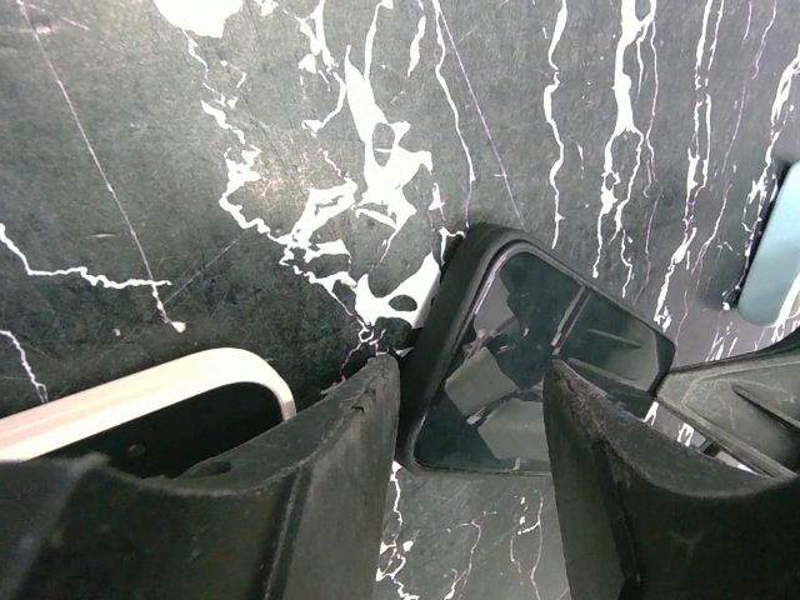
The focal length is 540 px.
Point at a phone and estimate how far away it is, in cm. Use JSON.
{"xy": [520, 315], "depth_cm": 16.3}
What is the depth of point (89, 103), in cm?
8.4
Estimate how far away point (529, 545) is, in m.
0.260
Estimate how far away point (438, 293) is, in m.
0.152
